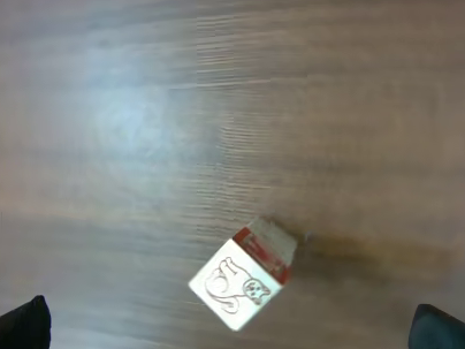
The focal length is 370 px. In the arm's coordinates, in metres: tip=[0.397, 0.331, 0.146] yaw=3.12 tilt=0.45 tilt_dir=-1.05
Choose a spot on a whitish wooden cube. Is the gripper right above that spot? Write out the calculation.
Whitish wooden cube: at (242, 277)
Going straight down, the gripper lands at: (272, 252)
Gap right in the picture ≈ -0.011 m
Gap up in the picture ≈ -0.008 m
Picture right, in the arm's axes = (cos(yaw), sin(yaw)) = (cos(3.12), sin(3.12)) = (-1.000, 0.022)
Picture up, in the arm's axes = (-sin(yaw), cos(yaw)) = (-0.022, -1.000)
Move = gap right · picture right + gap up · picture up = -0.011 · (-1.000, 0.022) + (-0.008) · (-0.022, -1.000) = (0.011, 0.008) m
Target = tip + move = (0.397, 0.331) + (0.011, 0.008) = (0.408, 0.339) m
Distance to move = √(0.011² + 0.008²) = 0.014 m
Lined up (within 0.02 m)? 0.014 < 0.02, so yes
